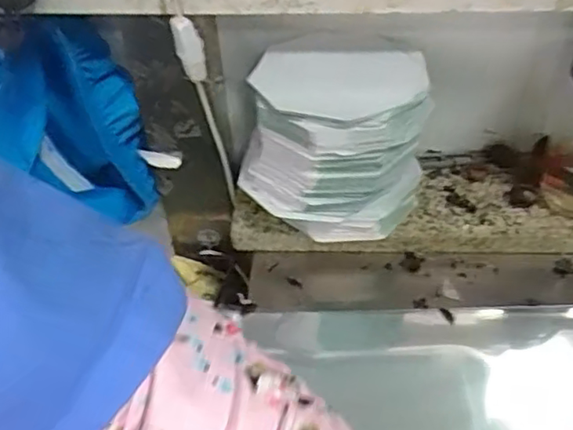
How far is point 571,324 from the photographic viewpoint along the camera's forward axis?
22.17 inches

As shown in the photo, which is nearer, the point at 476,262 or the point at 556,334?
the point at 556,334

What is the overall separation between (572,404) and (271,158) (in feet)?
1.156

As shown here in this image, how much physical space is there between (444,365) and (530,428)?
9.0 centimetres

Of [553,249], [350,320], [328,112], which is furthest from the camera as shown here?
[553,249]

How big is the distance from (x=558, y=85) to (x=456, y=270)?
207mm

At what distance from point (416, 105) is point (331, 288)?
0.219 metres

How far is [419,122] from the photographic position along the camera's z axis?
565mm

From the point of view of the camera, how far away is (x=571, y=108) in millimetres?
598

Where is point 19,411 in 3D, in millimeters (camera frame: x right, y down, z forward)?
(-79, 58, 184)

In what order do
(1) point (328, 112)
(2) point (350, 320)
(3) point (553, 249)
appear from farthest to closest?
(3) point (553, 249) > (2) point (350, 320) > (1) point (328, 112)

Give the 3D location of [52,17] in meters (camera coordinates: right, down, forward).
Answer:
(-0.230, -0.194, 0.609)

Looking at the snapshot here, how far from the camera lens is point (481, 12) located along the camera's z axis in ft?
1.940

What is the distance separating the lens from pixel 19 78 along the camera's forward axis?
652 mm

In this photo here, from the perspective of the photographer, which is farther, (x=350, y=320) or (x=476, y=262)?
(x=476, y=262)

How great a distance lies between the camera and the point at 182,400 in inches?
8.55

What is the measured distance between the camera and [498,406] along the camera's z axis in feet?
1.809

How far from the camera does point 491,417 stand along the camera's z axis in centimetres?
55.1

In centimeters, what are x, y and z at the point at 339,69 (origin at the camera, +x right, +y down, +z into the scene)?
(5.1, -14.0, 59.0)

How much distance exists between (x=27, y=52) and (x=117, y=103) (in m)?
0.101

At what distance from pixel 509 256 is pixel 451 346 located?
0.136 meters

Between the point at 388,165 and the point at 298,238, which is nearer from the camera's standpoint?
the point at 388,165

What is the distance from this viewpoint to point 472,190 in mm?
680
